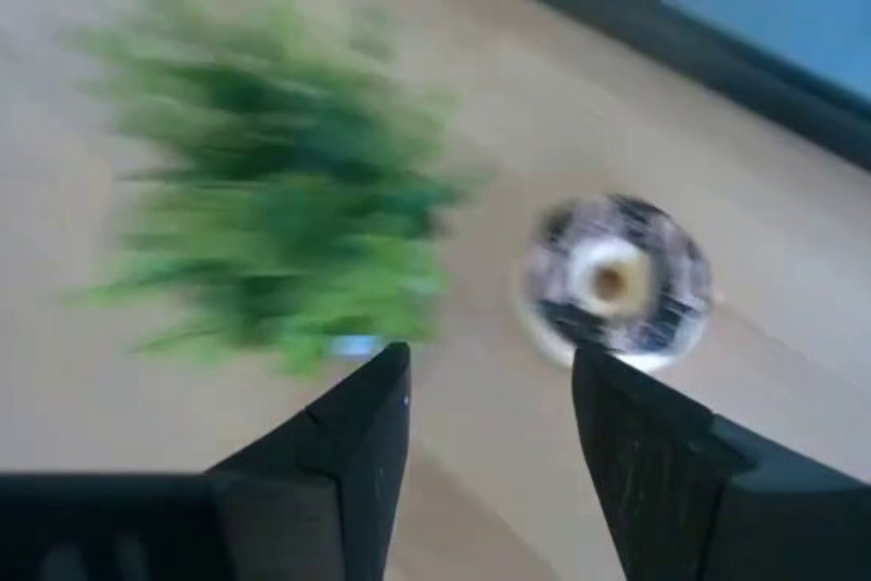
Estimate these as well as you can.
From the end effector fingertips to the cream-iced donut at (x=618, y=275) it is 14.2 cm.
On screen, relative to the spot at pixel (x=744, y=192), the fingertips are lower.
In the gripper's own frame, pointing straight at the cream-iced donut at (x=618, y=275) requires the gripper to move down.
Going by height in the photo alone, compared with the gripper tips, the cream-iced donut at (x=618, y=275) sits higher.
